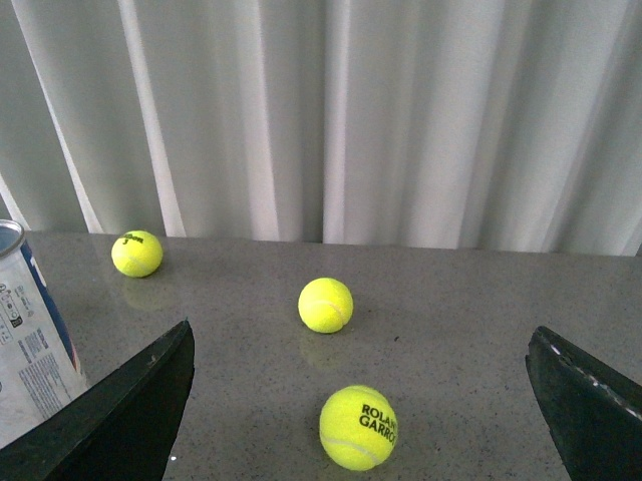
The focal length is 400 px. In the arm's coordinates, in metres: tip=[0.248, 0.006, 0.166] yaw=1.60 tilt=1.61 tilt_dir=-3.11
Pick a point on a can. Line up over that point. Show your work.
Can: pixel (30, 332)
Spot straight below the gripper: below the image
Offset right in the image: about -0.200 m
Offset up in the image: about 0.122 m
Image right, in the arm's axes = (cos(yaw), sin(yaw)) = (cos(1.60), sin(1.60)) = (-0.029, 1.000)
Image up, in the arm's axes = (-sin(yaw), cos(yaw)) = (-1.000, -0.029)
Move = offset right * image right + offset up * image up = -0.200 * (-0.029, 1.000) + 0.122 * (-1.000, -0.029) = (-0.116, -0.204) m
Goal = tip + move = (0.248, 0.006) + (-0.116, -0.204) = (0.132, -0.198) m
Distance to move = sqrt((-0.116)^2 + (-0.204)^2) = 0.235 m
Lined up to begin with (within 0.02 m)? 0.235 >= 0.02, so no
